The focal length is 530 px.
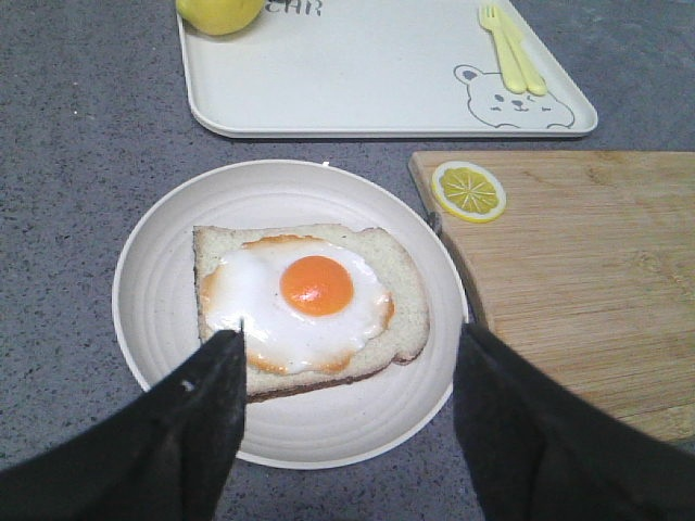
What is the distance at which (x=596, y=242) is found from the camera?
1.295 ft

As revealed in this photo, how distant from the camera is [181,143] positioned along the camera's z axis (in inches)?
15.07

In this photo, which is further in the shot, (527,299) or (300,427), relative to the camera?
(527,299)

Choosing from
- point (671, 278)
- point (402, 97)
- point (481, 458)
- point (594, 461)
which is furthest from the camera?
point (402, 97)

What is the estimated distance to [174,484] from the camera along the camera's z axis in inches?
3.08

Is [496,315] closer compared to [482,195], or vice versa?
[496,315]

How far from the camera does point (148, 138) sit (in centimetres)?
37.9

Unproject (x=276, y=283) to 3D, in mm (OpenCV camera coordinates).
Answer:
(-40, 27, 297)

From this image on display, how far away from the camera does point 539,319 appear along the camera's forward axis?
1.108 ft

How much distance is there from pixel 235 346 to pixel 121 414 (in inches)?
1.12

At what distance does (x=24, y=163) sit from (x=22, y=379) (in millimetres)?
148

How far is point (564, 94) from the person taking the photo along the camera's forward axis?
0.537 m

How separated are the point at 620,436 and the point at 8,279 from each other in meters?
0.311

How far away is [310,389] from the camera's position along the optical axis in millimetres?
283

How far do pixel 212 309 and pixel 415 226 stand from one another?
0.465 feet

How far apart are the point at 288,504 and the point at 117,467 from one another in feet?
0.696

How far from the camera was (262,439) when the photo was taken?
262mm

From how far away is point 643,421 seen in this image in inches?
12.23

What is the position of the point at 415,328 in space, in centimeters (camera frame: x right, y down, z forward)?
(3.9, 5.3, 30.9)

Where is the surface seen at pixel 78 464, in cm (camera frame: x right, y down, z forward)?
(-3.4, 2.9, 6.8)

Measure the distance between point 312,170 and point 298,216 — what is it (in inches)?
1.28

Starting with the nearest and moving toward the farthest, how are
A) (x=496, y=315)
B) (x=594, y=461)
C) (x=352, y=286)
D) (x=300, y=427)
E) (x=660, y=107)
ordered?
(x=594, y=461)
(x=300, y=427)
(x=352, y=286)
(x=496, y=315)
(x=660, y=107)

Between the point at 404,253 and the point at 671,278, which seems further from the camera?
the point at 671,278
